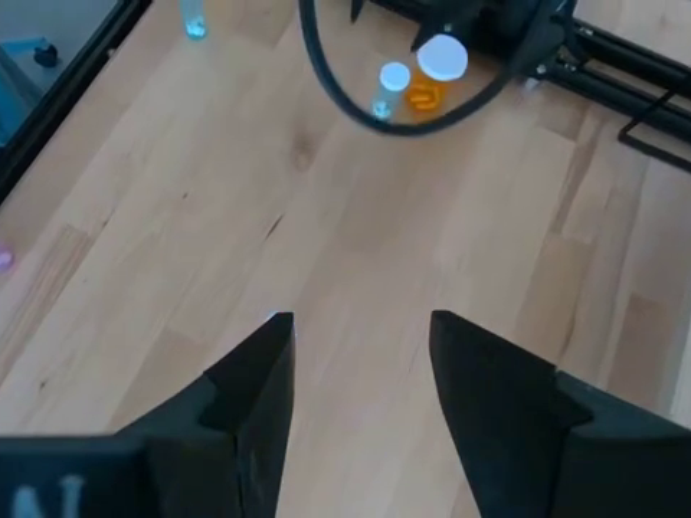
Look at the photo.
The white cap @ <441, 52> — how wide is it in reality? No need to be exact.
=> About 45 mm across.
Can you tell how far the white cap @ <441, 52> is from the camera? No need to be exact.
=> Maybe 425 mm.
